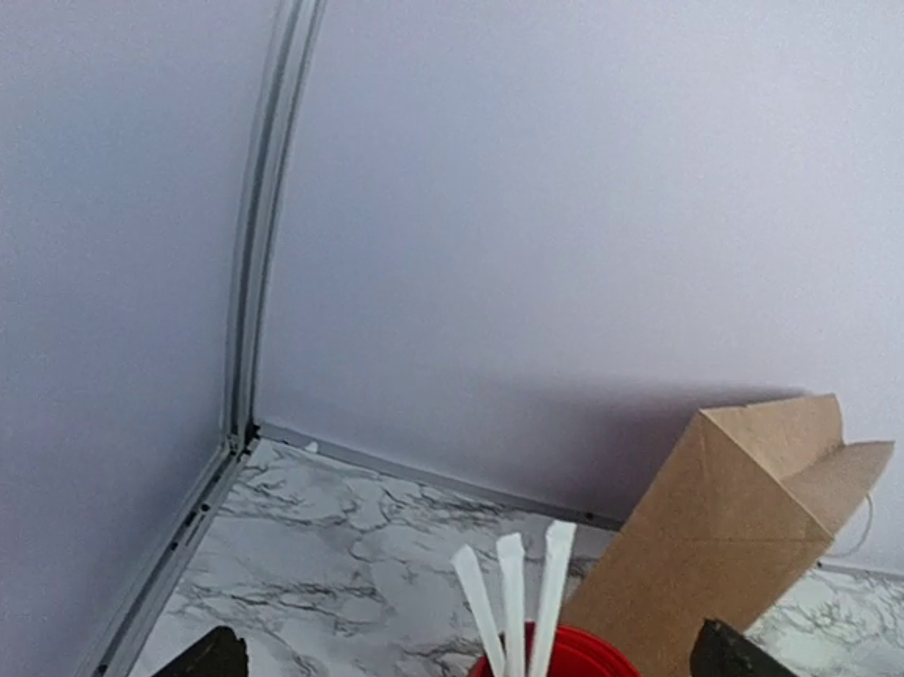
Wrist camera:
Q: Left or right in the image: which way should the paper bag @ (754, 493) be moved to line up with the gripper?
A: left
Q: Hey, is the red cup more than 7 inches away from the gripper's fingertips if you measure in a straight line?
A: Yes.
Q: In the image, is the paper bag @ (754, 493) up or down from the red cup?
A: up
